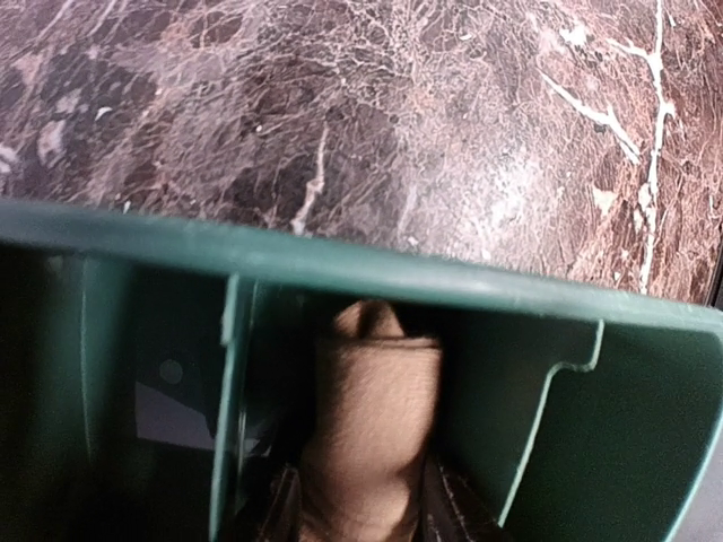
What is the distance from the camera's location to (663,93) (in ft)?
0.50

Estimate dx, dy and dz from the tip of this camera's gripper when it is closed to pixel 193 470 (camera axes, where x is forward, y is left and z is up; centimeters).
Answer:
(3.2, 6.1, -2.1)

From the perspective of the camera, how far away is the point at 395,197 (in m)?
0.13

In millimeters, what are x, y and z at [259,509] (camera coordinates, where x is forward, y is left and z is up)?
(65, 18, -46)

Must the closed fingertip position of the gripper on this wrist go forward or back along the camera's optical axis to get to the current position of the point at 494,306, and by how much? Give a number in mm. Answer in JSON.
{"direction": "back", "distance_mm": 44}

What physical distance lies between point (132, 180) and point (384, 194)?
0.08 meters

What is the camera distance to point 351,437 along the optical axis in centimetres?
7.4

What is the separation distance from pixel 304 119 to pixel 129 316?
88 mm

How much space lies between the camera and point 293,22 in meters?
0.12

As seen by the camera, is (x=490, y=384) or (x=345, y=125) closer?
(x=490, y=384)

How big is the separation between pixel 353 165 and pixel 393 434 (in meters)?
0.09

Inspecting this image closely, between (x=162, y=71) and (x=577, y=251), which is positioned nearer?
(x=162, y=71)

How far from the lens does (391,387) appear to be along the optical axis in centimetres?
7.4

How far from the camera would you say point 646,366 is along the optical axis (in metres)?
0.10

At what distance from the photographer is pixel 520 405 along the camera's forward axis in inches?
2.70

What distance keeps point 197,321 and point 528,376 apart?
9.9cm

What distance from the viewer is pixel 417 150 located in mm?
129

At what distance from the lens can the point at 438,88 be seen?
12.8cm

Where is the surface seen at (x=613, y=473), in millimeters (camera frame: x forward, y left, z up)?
(98, -88, -68)

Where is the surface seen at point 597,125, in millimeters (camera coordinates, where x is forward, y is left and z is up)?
(144, -111, 67)

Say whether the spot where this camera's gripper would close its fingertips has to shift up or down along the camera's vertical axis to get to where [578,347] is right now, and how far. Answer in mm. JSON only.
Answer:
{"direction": "up", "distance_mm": 39}

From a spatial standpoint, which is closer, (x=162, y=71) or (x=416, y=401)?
(x=416, y=401)

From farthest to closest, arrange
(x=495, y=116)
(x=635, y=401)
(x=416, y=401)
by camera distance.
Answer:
(x=495, y=116) → (x=635, y=401) → (x=416, y=401)

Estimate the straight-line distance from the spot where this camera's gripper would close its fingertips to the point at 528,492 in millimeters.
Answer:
96

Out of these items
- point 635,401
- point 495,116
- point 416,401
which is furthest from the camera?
point 495,116

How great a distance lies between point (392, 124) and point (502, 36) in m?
0.07

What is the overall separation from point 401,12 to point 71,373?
176 millimetres
